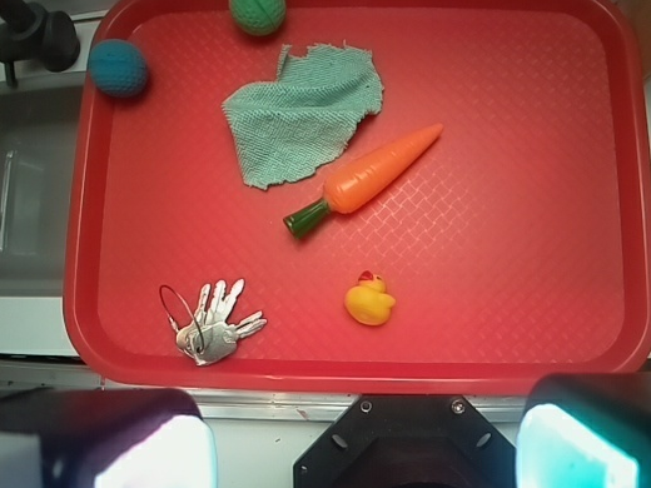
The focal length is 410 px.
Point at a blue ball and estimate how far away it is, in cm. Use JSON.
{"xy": [117, 68], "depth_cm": 28.5}
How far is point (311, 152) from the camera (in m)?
0.297
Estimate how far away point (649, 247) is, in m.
0.271
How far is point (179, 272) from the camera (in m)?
0.298
